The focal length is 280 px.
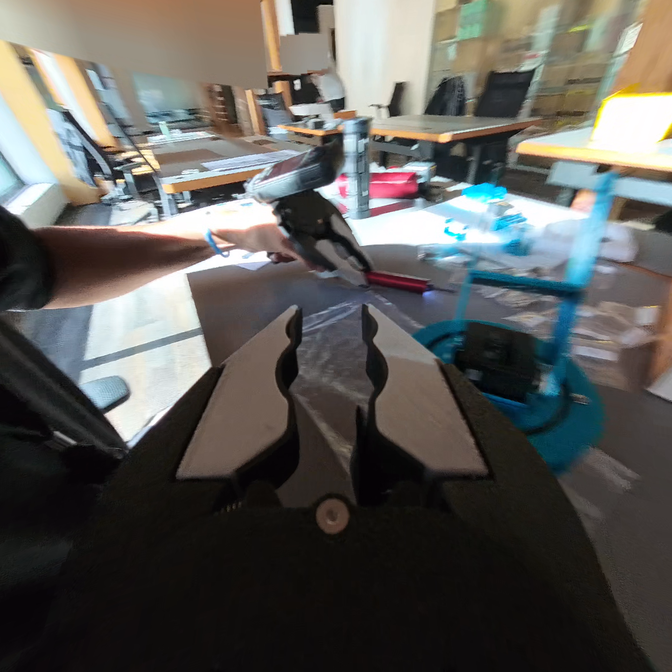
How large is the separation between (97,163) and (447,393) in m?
4.379

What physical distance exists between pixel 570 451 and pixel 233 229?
401mm

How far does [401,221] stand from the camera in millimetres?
611

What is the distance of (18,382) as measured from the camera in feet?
0.668

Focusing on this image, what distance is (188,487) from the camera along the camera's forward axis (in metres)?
0.060

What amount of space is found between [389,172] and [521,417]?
71.1 cm

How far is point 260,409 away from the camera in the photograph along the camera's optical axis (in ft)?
0.255

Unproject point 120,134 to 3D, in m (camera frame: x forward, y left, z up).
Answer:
(3.890, 2.967, 2.774)

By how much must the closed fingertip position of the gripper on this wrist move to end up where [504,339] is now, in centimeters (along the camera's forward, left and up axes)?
(2.4, -10.6, -1.7)

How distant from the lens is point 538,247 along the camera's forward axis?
0.469 m

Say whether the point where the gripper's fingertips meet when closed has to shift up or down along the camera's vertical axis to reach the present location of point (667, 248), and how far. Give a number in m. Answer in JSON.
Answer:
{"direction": "up", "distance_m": 0.124}

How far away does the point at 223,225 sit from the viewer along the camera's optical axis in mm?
375

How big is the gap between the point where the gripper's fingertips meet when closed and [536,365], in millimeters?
120

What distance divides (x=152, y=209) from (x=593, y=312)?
167.52 inches

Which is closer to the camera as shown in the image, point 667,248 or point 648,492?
point 648,492

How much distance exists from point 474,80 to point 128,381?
538.6cm

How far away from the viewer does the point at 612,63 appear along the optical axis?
2836 mm

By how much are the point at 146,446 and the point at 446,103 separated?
4195mm

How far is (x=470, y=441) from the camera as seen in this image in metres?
0.069

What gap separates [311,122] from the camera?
8.935 feet

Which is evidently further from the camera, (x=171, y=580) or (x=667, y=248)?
(x=667, y=248)

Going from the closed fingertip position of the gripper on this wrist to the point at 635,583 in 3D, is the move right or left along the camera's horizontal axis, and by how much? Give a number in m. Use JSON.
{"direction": "right", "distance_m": 0.172}

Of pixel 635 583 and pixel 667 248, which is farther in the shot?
pixel 667 248

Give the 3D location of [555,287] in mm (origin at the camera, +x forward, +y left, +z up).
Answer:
(159, -124, 27)

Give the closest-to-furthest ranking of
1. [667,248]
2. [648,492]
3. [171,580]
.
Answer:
[171,580] → [648,492] → [667,248]

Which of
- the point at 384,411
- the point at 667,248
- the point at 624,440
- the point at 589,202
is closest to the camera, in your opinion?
the point at 384,411

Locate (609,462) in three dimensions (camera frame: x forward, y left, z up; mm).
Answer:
(212, -206, -95)
